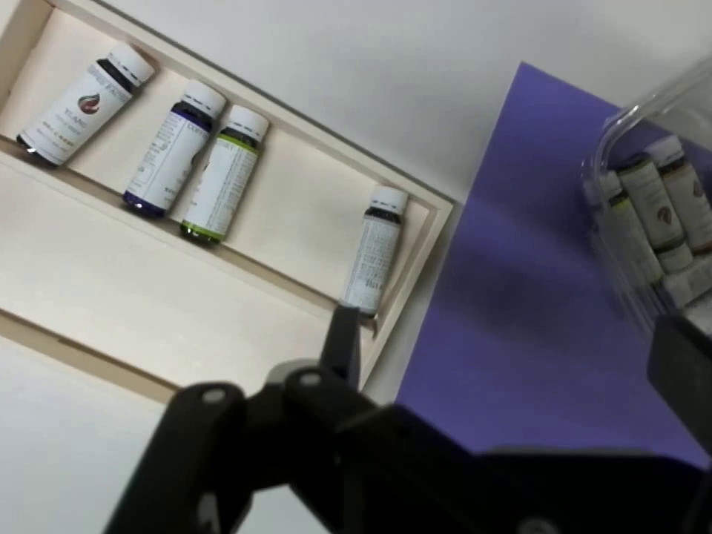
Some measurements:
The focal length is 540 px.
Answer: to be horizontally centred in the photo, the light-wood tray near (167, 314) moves right.
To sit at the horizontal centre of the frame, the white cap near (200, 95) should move right.
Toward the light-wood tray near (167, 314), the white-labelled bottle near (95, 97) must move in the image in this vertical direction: down.
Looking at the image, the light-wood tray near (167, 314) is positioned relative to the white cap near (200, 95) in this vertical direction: down.
